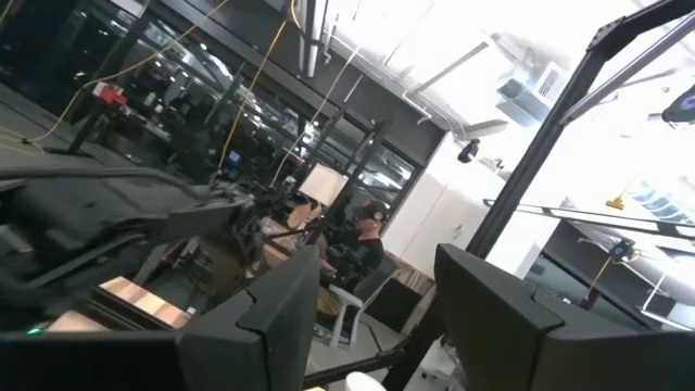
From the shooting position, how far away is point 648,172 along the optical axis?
2.669 meters

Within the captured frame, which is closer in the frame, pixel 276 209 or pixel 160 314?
pixel 160 314

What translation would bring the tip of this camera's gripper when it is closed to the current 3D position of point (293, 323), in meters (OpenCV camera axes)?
(-0.022, 0.007, -0.037)

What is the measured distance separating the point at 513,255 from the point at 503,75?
6.169 ft

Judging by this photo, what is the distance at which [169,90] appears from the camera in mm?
4040

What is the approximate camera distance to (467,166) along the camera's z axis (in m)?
4.542

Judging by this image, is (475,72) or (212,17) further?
(212,17)

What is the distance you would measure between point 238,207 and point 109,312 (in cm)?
46.9

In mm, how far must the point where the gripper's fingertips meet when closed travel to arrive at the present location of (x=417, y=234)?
4531

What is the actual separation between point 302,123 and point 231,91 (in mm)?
898

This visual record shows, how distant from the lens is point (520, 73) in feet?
8.434

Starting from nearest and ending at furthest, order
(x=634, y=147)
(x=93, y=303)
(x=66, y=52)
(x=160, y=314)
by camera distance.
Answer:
(x=93, y=303), (x=160, y=314), (x=634, y=147), (x=66, y=52)

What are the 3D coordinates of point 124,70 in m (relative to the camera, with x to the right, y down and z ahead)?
(-2.574, -1.472, 3.973)

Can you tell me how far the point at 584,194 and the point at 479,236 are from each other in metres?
2.938

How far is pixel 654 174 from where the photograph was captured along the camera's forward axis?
2.661m

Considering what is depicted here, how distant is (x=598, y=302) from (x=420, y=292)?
77.47 inches

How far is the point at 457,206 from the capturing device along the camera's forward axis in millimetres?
4537

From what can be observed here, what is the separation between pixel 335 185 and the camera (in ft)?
8.279

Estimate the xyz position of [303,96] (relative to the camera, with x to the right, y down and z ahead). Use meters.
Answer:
(-0.560, -1.247, 4.262)

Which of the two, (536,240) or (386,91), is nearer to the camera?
(536,240)

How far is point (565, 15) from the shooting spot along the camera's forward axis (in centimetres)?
222.8

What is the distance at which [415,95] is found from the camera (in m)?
4.191

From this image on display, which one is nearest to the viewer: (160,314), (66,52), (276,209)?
(160,314)

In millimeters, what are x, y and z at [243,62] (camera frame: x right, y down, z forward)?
(-1252, -1613, 4136)

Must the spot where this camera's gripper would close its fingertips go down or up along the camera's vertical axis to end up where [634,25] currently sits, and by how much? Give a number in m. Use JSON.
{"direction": "up", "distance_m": 0.356}

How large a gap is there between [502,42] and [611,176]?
138.7cm

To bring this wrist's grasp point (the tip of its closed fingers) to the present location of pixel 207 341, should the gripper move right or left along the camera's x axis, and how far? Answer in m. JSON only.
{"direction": "left", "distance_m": 0.026}
